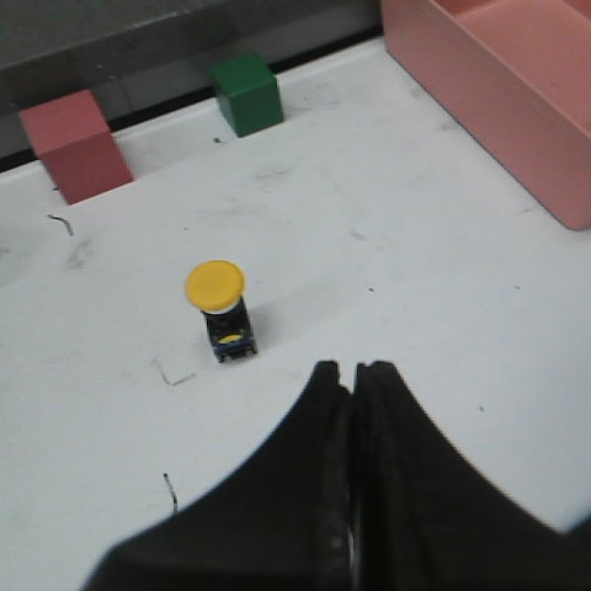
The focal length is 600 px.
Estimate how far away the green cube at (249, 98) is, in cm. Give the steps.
Physical size ≈ 6.6 cm
Endpoints: (235, 57), (260, 129)
Size in pixels = √((260 - 235)² + (129 - 57)²) = 76 px
Depth = focal length × physical size / size in pixels = 600 × 6.6 / 76 = 52.1 cm
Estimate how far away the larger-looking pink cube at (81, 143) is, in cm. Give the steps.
Physical size ≈ 5.5 cm
Endpoints: (43, 162), (108, 130)
Size in pixels = √((108 - 43)² + (162 - 130)²) = 72 px
Depth = focal length × physical size / size in pixels = 600 × 5.5 / 72 = 45.8 cm
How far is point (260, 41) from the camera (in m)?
0.582
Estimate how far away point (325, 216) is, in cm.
50.9
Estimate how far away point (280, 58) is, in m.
0.610
